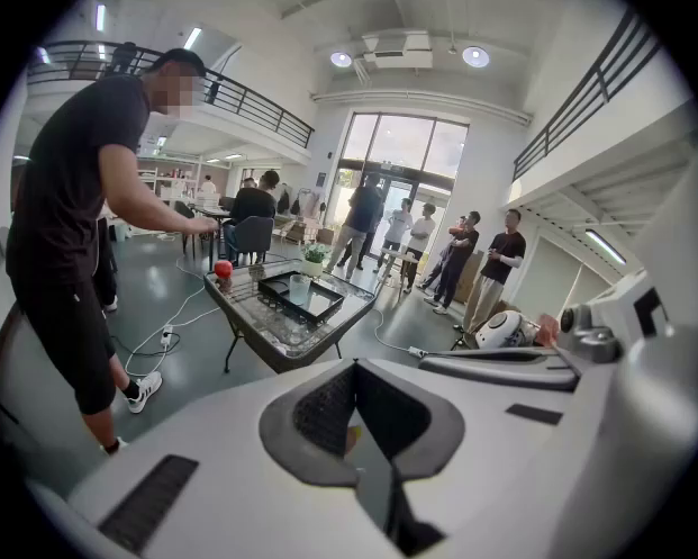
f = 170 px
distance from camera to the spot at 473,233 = 2.31m.
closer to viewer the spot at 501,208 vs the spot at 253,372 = The spot at 253,372.
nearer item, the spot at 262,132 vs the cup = The cup.
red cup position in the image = No red cup in this image.
